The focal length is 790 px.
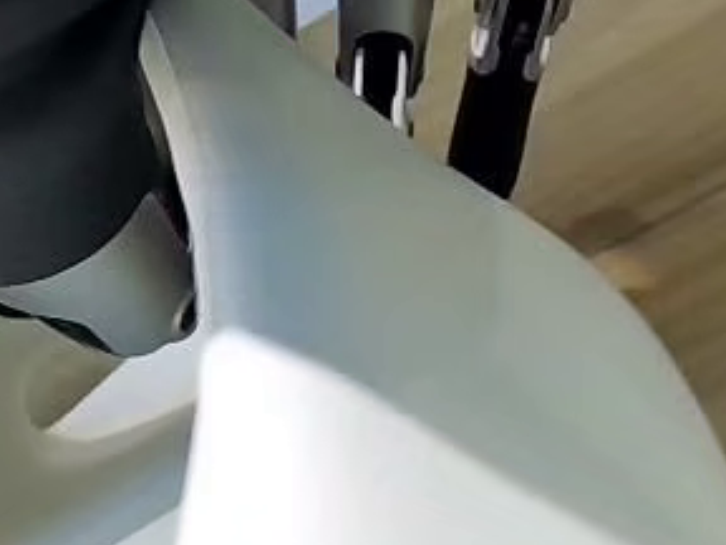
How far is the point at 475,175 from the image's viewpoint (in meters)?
0.15

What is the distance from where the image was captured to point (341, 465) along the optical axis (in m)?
0.06

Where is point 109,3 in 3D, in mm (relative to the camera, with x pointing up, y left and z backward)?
(23, 22, -67)

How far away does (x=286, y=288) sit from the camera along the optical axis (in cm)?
6.8

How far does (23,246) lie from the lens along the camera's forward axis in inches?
3.20

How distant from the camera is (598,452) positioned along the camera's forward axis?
7.4 cm

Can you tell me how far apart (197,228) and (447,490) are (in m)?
0.03

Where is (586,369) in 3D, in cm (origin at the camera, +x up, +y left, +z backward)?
(-0.9, -2.2, -7.9)

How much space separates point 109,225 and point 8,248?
10mm

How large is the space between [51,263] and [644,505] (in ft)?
0.21

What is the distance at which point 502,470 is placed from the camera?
6.8 cm

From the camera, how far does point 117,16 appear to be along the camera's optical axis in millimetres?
68

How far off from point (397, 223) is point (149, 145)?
0.093 ft

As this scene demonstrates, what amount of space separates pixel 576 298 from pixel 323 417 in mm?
34

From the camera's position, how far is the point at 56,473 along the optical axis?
0.557 ft

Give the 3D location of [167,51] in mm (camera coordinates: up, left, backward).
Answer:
(21, 19, -76)

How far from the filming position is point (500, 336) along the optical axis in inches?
2.95
